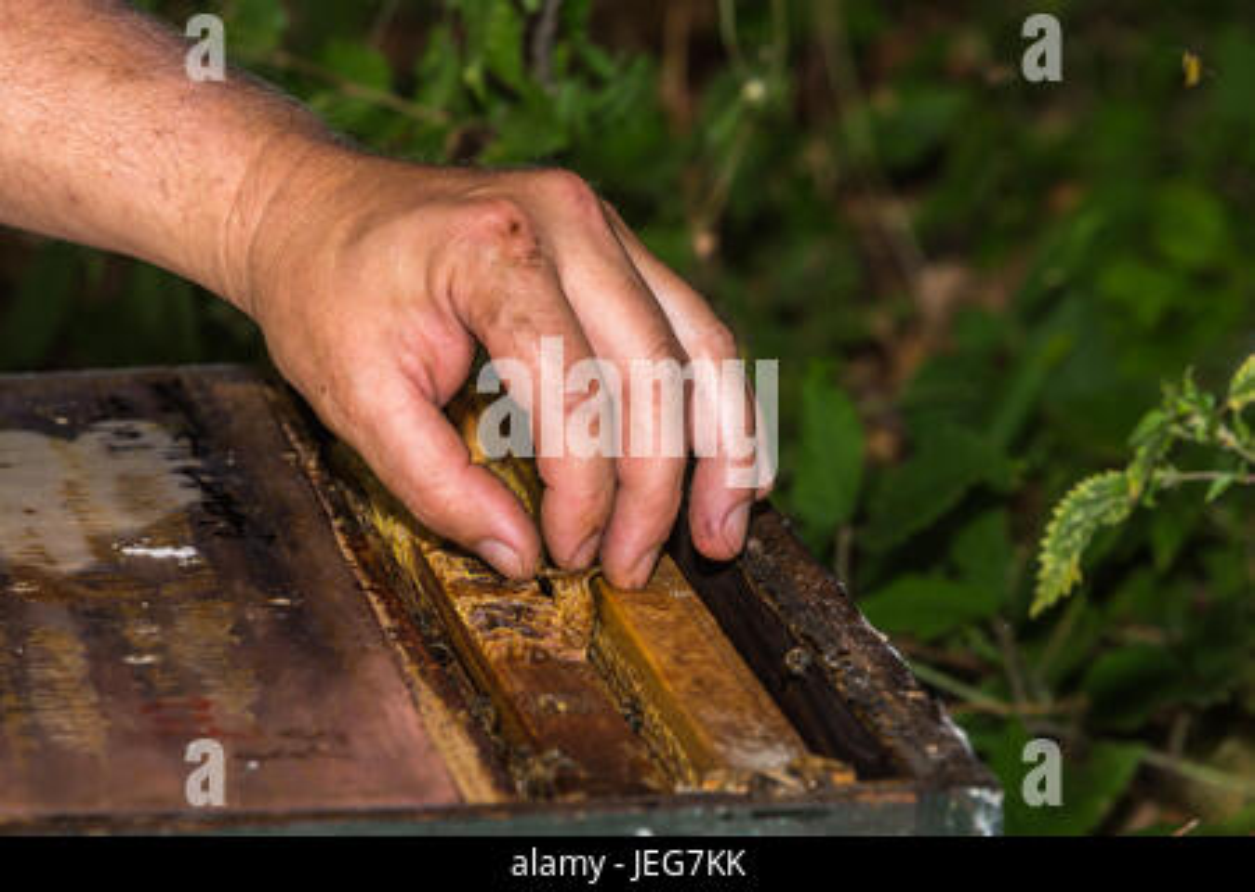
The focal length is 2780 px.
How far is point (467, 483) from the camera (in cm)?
78.3
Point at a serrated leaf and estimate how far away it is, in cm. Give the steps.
Pixel: (1077, 533)
Endpoints: (1030, 611), (1116, 472)
Span in pixels = √((1116 − 1030)² + (611 − 472)²) = 163 px
Physical span ≈ 5.5 cm
Depth = focal length × physical span / span in pixels = 2780 × 5.5 / 163 = 93.8 cm
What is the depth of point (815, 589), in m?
0.847
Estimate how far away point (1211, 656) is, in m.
1.108
